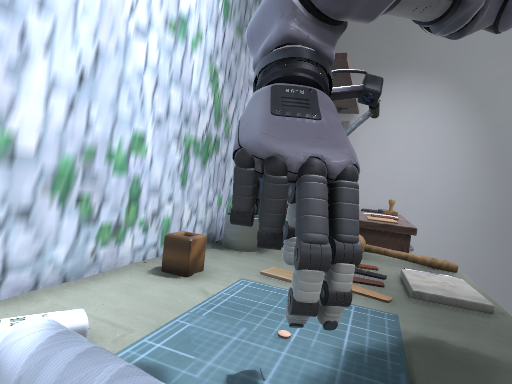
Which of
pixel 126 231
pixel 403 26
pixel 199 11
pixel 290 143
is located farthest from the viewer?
pixel 403 26

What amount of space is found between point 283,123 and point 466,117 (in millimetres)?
1559

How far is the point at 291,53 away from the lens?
23.6 centimetres

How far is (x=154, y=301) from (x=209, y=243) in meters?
0.371

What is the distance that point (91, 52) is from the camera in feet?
1.332

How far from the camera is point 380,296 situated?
0.473m

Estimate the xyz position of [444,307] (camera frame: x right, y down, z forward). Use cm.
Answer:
(28.0, 17.1, 46.8)

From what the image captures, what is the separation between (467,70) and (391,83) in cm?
31.5

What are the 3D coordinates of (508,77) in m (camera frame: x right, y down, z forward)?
(1.091, -0.495, 1.361)

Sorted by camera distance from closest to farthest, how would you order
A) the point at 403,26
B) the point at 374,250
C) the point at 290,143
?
the point at 290,143 < the point at 374,250 < the point at 403,26

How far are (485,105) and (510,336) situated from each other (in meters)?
1.346

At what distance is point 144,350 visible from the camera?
0.264 m

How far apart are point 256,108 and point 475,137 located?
154.9 cm

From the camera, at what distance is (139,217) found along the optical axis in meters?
0.520

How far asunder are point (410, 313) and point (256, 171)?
0.363 m

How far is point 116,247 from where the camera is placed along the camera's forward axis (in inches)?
18.80

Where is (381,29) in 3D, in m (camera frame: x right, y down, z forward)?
(0.617, -0.799, 1.550)

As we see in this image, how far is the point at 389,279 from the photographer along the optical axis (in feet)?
1.950

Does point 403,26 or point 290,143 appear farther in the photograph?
point 403,26

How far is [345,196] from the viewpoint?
17.8 centimetres

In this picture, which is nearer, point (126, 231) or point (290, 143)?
point (290, 143)

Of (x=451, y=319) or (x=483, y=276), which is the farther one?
(x=483, y=276)

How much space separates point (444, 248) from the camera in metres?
1.439
